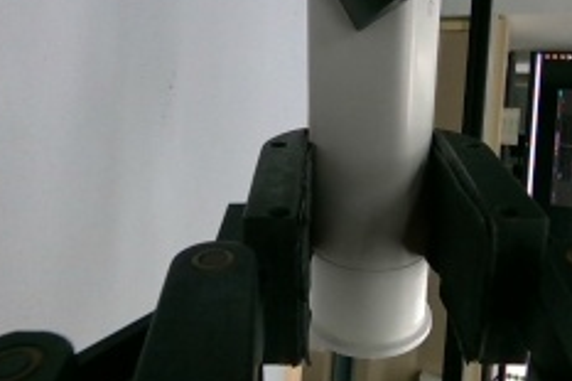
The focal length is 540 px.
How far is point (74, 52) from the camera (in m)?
0.191
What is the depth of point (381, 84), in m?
0.083
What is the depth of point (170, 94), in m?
0.247
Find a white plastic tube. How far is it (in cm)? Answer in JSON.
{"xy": [371, 65], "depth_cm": 8.2}
